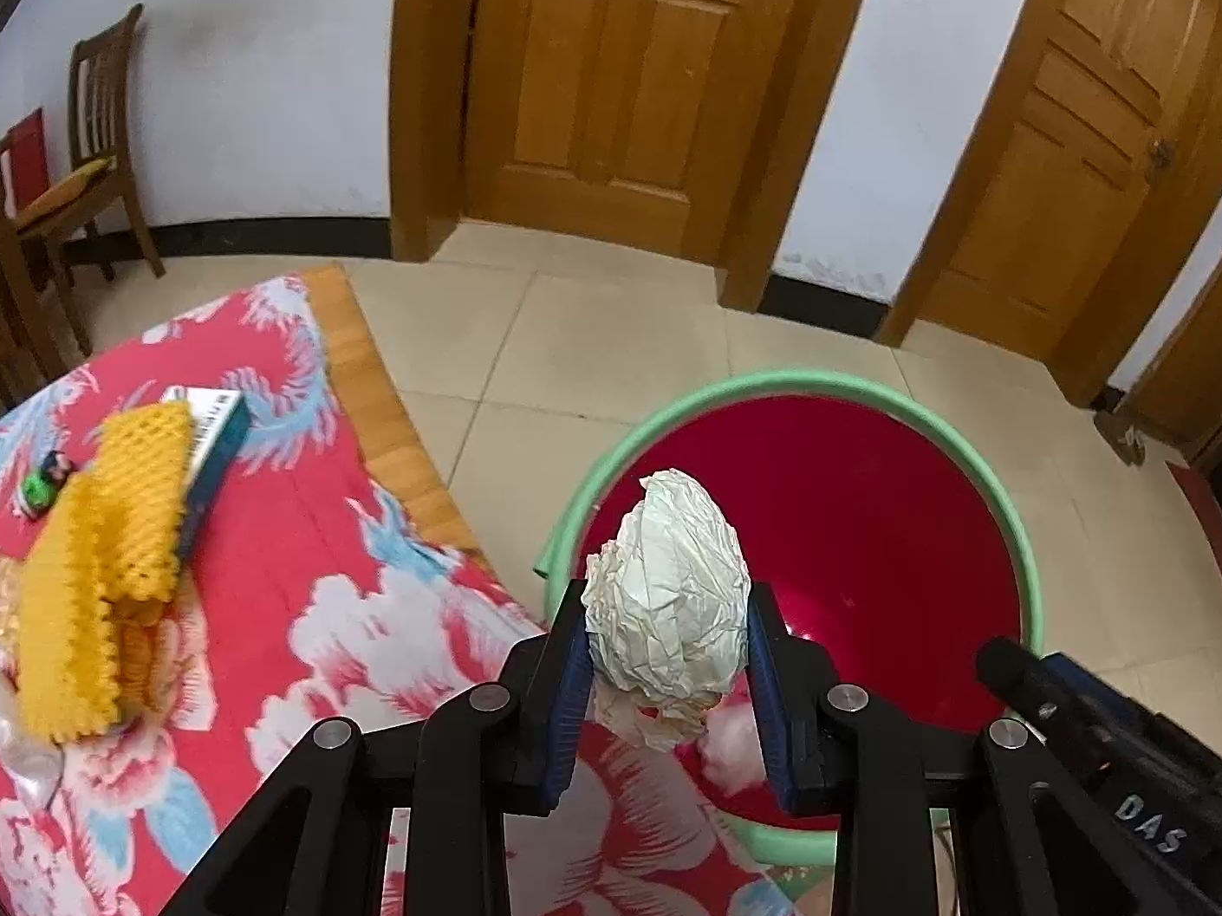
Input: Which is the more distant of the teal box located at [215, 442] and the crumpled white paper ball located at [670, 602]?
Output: Given the teal box located at [215, 442] and the crumpled white paper ball located at [670, 602], the farther one from the lens is the teal box.
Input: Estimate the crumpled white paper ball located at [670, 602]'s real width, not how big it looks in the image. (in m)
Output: For the crumpled white paper ball located at [670, 602], the width is 0.032 m.
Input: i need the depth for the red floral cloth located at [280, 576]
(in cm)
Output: The red floral cloth located at [280, 576] has a depth from the camera of 15.1 cm.
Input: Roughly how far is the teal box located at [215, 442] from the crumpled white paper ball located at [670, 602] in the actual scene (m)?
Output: A string stretched from the teal box located at [215, 442] to the crumpled white paper ball located at [670, 602] would measure 0.201 m.
